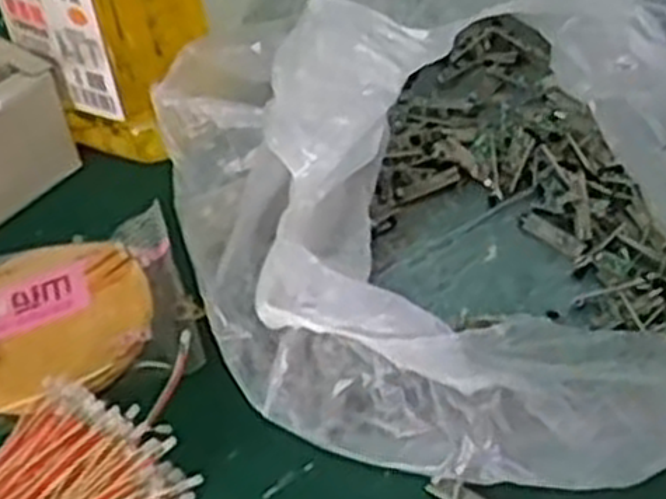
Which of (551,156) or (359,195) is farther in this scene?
(551,156)

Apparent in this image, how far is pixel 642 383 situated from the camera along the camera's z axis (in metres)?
0.374

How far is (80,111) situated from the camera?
1.734ft

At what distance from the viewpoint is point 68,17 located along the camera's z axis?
1.577ft

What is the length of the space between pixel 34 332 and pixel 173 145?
0.362 feet

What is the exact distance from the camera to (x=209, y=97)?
51.4 cm

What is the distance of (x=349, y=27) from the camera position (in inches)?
16.63

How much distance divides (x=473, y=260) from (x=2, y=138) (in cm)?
23.0

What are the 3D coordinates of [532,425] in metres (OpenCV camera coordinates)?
(0.074, 0.065, 0.387)

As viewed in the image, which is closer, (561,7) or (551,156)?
(561,7)

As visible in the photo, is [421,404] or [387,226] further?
[387,226]

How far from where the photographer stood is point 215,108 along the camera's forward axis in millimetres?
503

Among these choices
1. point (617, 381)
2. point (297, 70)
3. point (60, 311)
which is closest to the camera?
point (617, 381)

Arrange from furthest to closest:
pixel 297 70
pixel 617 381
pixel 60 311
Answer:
pixel 60 311, pixel 297 70, pixel 617 381

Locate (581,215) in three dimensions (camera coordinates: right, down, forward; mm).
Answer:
(116, -16, 474)

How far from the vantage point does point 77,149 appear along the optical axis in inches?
21.47

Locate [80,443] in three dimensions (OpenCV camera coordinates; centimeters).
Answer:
(-9.3, 7.1, 41.0)

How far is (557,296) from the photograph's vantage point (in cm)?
45.8

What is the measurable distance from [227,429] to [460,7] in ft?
0.663

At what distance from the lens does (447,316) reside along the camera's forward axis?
45.7 cm

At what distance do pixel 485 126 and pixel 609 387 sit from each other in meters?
0.189

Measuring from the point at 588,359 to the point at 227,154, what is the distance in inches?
8.25

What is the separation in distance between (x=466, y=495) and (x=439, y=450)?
0.062ft
